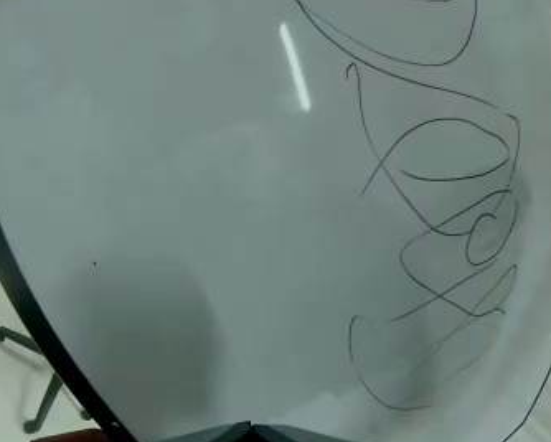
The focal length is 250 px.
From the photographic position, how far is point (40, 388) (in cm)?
61.9

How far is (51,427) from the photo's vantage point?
1.808 feet

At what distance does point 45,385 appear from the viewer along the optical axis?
65.5 cm

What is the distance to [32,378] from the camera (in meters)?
0.613
